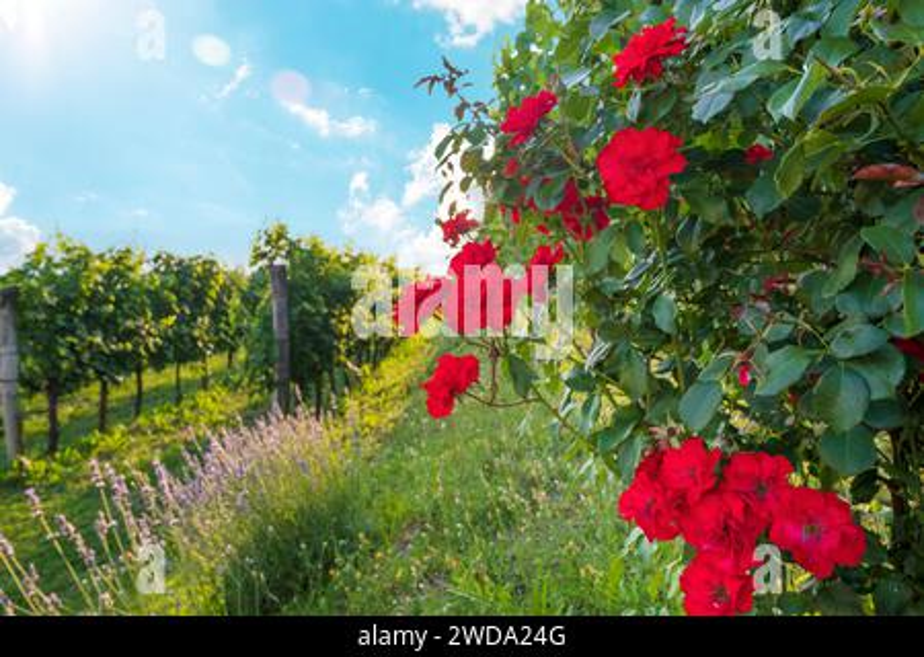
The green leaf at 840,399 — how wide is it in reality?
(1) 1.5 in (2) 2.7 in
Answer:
(1)
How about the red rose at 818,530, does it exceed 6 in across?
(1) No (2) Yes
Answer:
(1)
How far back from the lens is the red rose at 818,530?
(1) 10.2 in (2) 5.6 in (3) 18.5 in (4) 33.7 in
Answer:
(4)
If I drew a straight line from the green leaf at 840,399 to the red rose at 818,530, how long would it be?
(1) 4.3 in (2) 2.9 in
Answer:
(1)
